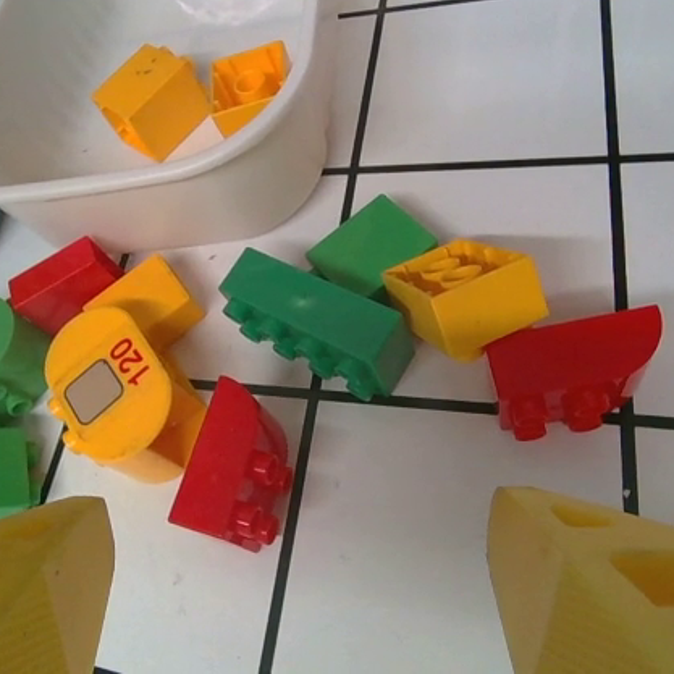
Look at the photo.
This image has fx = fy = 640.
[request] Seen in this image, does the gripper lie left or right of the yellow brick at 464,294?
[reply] Left
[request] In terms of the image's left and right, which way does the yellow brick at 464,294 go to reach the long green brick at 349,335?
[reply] Left
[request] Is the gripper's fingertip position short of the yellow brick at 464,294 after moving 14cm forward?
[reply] No
